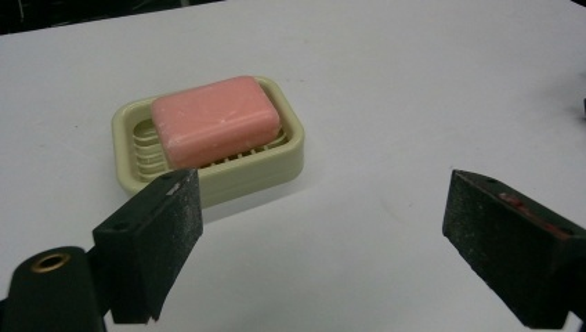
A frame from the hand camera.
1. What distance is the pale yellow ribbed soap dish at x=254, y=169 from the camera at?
19.5 cm
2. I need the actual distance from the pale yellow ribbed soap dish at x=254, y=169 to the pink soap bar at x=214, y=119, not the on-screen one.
4.1 cm
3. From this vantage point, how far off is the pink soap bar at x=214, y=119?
19.1 cm
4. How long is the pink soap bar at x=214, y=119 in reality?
7.4 cm
